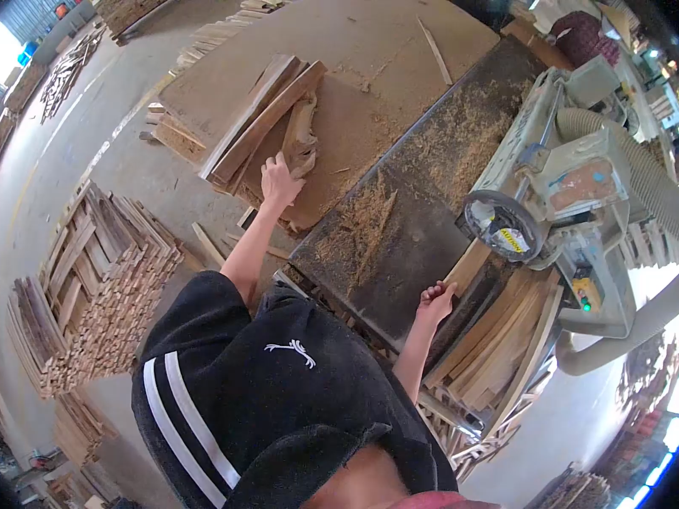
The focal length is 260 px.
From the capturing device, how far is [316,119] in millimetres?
675

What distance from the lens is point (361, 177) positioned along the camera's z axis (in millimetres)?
670

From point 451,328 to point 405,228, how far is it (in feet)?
0.965

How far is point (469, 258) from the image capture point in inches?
25.44

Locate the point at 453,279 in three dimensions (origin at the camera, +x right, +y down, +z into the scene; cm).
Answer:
(29.8, 6.7, 63.3)

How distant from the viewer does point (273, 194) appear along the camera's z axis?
1.778 feet

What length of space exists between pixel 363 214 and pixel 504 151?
44.1 centimetres

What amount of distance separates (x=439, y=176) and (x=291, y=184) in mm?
409

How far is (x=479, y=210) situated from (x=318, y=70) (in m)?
0.617

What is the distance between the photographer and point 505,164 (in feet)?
1.727

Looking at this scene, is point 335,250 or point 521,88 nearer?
point 335,250

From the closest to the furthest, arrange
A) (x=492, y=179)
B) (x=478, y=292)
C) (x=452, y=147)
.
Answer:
(x=492, y=179) → (x=478, y=292) → (x=452, y=147)

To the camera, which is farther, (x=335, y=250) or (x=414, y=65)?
(x=414, y=65)

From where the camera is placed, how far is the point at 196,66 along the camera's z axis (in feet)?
2.173

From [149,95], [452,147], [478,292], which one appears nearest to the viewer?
[478,292]

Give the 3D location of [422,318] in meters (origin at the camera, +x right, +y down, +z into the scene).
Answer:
(0.187, 0.145, 0.559)

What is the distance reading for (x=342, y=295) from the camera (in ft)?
2.086

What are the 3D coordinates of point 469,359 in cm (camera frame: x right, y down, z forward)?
(36.5, 29.7, 62.5)

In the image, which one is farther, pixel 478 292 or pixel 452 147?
pixel 452 147

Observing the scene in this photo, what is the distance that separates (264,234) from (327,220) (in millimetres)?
201

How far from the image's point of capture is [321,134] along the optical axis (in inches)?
26.45

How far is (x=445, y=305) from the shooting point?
1.902 ft

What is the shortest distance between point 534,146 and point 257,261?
701 millimetres
